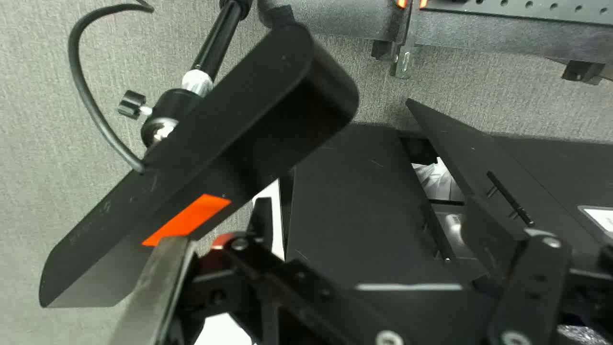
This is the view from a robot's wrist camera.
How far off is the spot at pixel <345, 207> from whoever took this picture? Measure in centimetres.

78.1cm.

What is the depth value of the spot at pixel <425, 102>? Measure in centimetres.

126.0cm.

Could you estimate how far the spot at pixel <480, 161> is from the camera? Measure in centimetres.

101.6cm.

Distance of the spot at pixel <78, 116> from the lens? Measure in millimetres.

1348mm.

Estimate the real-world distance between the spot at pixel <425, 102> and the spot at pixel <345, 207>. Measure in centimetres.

67.3cm.

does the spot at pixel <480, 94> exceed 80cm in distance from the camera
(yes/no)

Yes.

